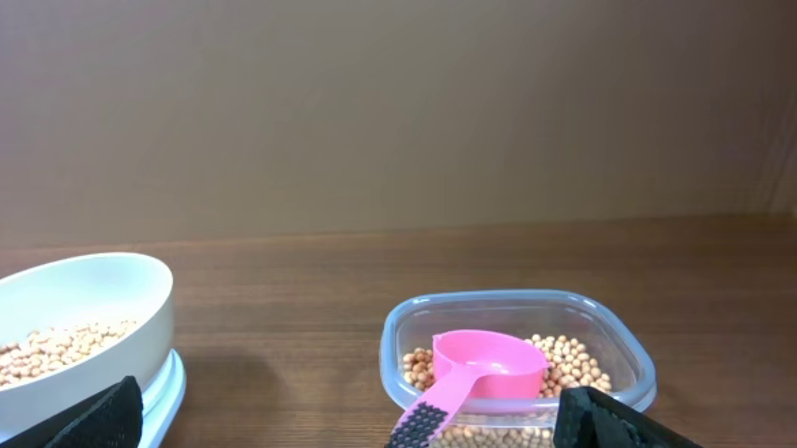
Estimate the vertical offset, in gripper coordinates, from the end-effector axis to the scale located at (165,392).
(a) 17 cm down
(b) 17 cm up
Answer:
(a)
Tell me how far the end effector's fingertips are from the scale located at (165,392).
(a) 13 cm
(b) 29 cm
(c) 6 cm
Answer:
(b)
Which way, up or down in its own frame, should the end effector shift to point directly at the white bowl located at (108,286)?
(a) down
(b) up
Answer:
(a)
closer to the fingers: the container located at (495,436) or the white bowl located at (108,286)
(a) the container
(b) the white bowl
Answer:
(a)
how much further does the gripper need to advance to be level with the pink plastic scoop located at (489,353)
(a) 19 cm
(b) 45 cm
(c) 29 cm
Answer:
(a)
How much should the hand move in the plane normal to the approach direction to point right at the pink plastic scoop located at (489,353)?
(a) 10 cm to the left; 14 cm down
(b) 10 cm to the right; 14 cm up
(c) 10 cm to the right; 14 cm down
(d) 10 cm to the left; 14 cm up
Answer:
(c)
